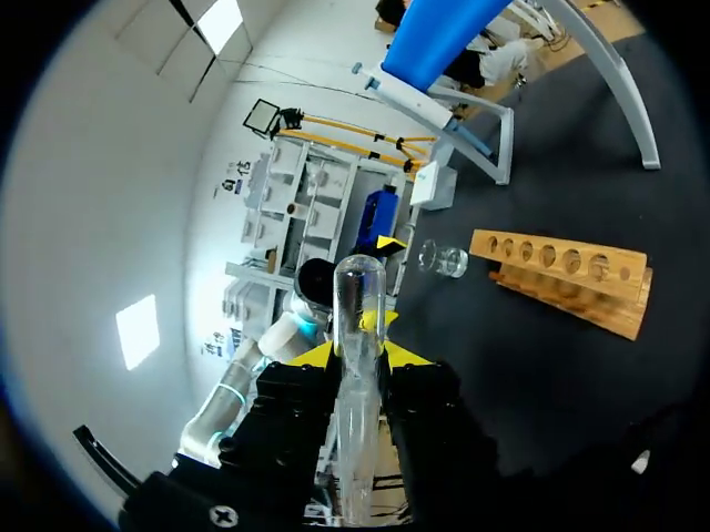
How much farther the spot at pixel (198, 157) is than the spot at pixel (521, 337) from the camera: 1.69 metres.
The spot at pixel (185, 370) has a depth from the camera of 2.36 metres.
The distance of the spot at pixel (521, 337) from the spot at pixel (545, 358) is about 0.05 metres.
